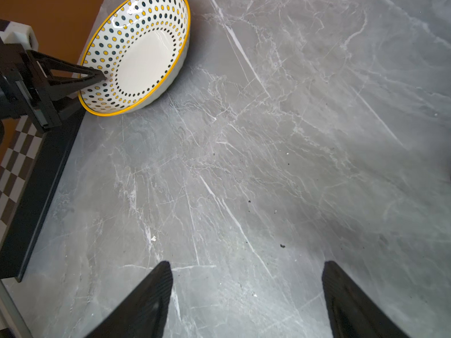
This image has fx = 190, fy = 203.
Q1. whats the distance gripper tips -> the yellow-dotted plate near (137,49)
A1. 37.3 cm

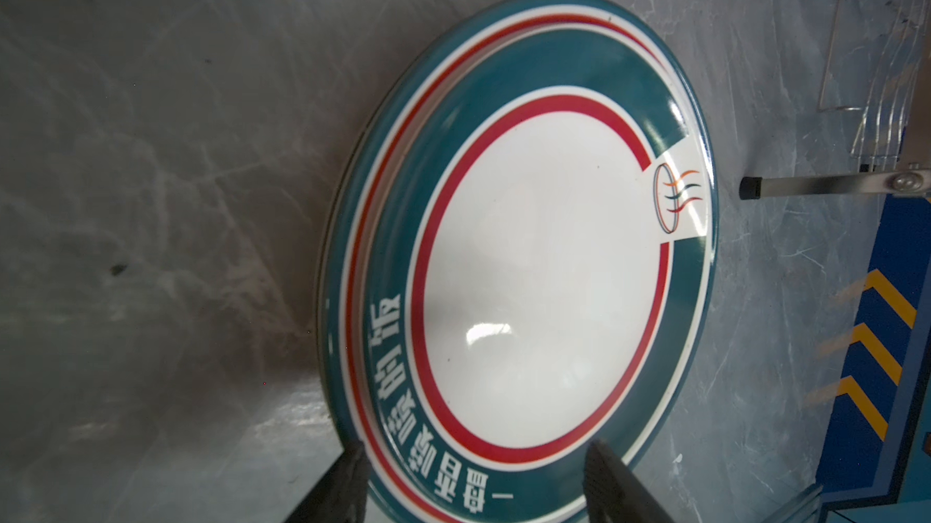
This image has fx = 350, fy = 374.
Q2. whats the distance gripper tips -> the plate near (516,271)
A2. 6.5 cm

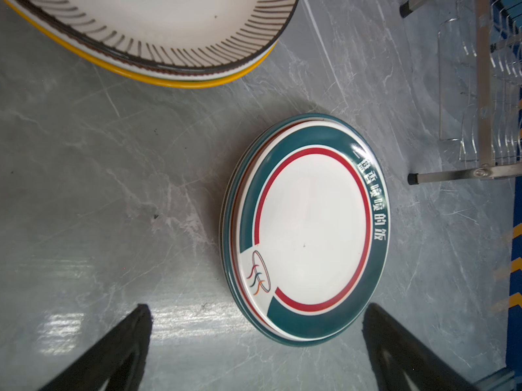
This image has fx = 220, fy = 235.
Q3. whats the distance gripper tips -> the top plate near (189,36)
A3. 16.7 cm

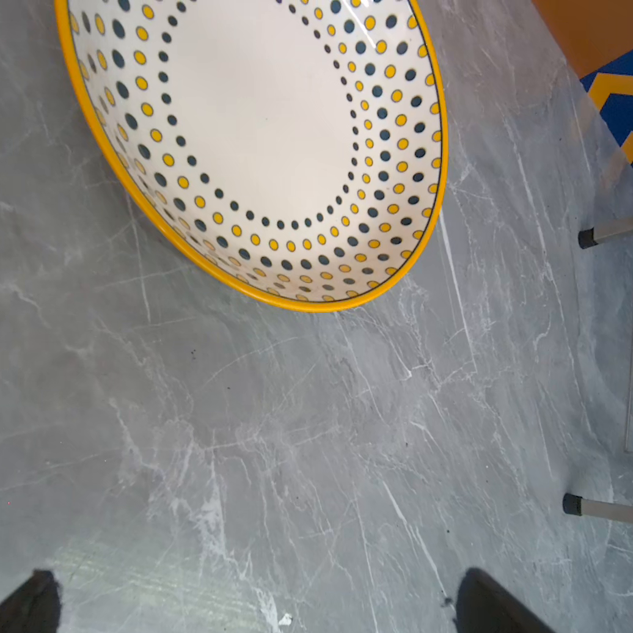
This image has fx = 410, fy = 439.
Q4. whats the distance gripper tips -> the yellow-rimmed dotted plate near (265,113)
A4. 20.1 cm

